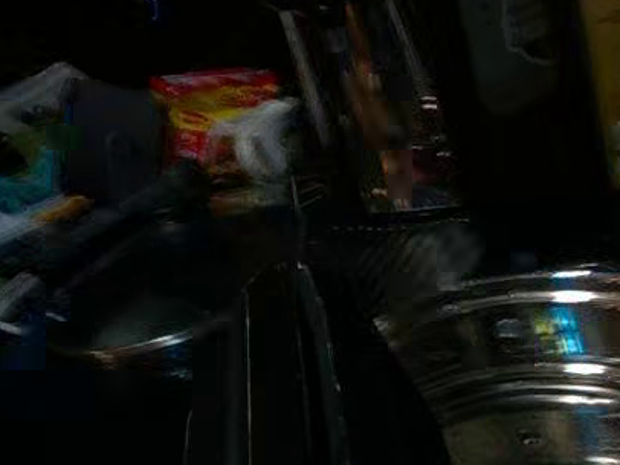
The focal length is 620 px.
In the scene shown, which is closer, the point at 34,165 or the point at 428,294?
the point at 428,294

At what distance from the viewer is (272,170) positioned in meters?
0.626

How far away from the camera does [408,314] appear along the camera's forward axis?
26.8 centimetres

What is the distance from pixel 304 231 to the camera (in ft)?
1.452

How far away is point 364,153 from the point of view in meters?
0.390

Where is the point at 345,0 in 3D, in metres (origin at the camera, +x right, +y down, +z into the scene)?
(0.019, -0.124, 0.329)

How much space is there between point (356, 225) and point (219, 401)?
0.348 meters

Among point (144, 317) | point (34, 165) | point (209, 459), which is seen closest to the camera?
point (209, 459)

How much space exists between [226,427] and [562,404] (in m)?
0.203

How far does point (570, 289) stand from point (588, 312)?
0.010 meters

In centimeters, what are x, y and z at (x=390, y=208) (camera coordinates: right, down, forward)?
(4.9, -1.5, 39.6)

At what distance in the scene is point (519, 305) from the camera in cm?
25.5

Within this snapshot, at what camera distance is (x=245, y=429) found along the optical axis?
0.228ft

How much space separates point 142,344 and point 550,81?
0.973 feet

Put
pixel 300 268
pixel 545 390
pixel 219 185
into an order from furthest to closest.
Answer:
1. pixel 219 185
2. pixel 545 390
3. pixel 300 268

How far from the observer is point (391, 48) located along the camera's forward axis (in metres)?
0.345

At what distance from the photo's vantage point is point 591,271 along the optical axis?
0.245 meters

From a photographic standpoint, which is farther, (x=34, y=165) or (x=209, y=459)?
(x=34, y=165)

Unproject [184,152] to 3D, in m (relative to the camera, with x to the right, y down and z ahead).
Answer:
(-0.144, -0.092, 0.693)

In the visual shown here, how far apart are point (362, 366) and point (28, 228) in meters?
0.787

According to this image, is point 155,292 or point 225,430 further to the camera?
point 155,292

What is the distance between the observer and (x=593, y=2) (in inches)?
14.72

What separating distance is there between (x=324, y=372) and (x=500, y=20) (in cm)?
31.5
